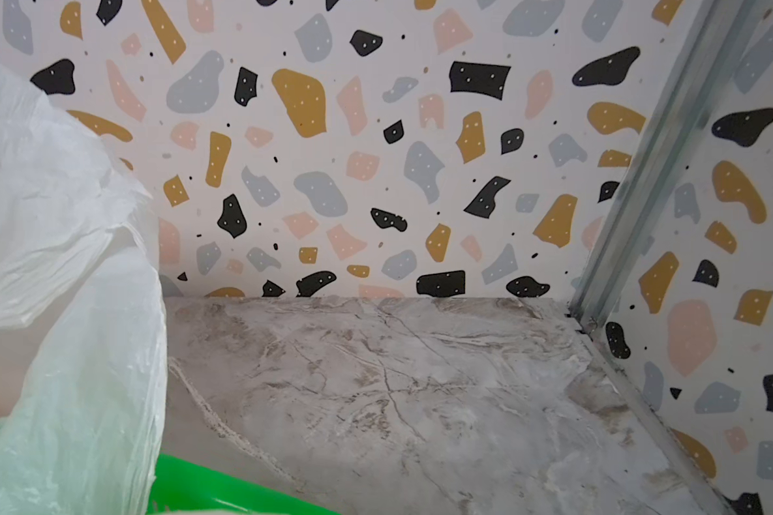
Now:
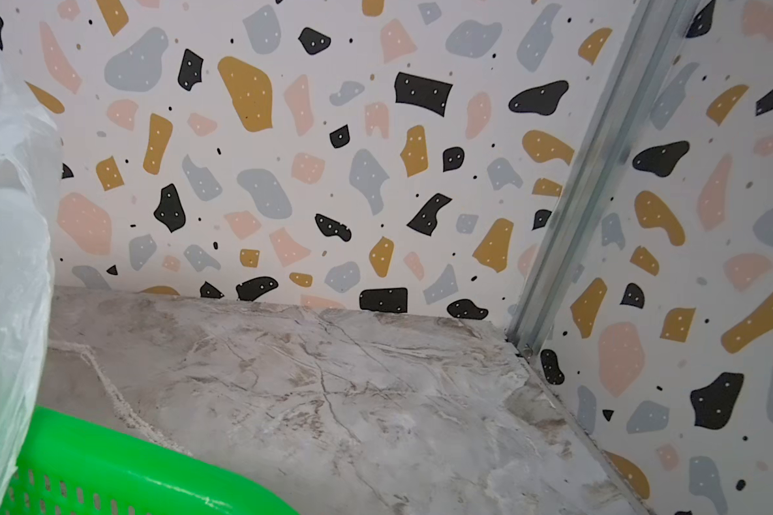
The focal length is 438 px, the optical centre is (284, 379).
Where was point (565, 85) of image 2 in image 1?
[635, 52]
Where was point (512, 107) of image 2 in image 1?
[576, 81]
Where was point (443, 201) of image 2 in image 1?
[501, 183]
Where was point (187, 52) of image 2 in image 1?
[242, 70]
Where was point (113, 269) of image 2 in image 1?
[183, 276]
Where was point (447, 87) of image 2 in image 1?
[505, 70]
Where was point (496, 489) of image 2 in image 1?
[556, 483]
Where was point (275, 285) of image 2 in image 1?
[333, 278]
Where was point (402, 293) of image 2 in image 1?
[460, 275]
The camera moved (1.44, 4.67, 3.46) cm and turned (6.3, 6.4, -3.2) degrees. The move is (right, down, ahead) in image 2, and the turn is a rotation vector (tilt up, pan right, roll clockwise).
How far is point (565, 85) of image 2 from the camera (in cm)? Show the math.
Same point in image 1: (635, 52)
Lens distortion: small, but non-square pixels can throw off triangulation
Estimated depth ~ 39.1 cm
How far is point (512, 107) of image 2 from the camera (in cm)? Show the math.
Same point in image 1: (576, 81)
Lens distortion: small, but non-square pixels can throw off triangulation
Estimated depth ~ 40.0 cm
